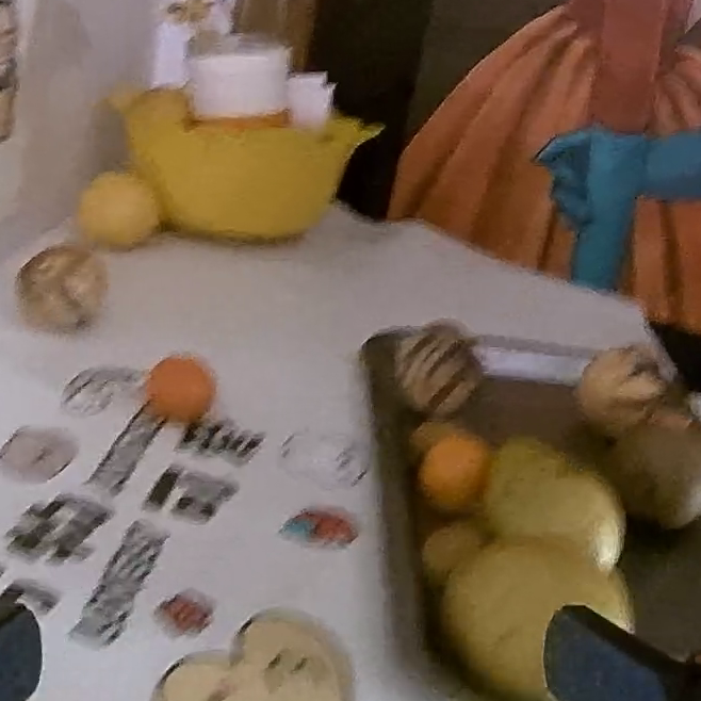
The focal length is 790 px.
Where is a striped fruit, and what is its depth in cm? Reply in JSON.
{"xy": [63, 287], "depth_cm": 41.9}
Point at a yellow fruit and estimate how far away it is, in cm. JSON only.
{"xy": [118, 211], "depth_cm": 54.3}
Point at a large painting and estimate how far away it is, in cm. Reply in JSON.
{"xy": [659, 0], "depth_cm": 75.4}
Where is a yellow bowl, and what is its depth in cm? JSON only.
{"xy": [242, 178], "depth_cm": 56.0}
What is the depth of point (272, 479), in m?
0.349
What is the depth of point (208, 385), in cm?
37.4
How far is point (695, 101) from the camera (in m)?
0.800
